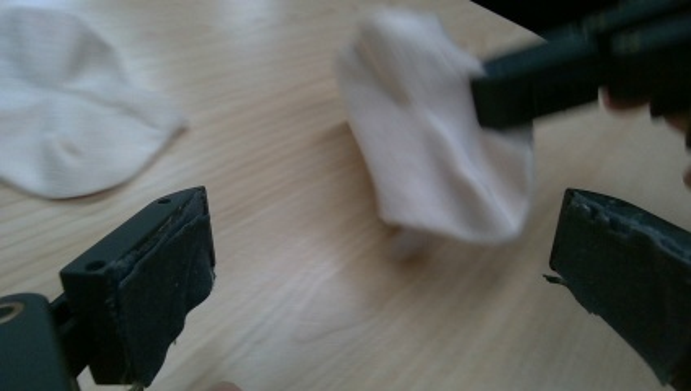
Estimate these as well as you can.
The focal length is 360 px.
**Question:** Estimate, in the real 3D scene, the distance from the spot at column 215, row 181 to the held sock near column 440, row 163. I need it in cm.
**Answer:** I'd say 10.0 cm.

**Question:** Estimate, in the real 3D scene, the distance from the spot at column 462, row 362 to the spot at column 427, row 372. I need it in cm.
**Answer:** I'd say 1.5 cm.

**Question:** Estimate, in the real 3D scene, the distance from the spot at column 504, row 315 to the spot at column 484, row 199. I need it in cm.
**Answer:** I'd say 5.8 cm.

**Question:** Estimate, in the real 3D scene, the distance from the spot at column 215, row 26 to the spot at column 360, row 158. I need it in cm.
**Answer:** I'd say 16.7 cm.

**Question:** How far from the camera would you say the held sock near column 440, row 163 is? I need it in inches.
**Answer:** 5.1 in from the camera.

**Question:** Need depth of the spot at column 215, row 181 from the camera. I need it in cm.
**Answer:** That's 16.3 cm.

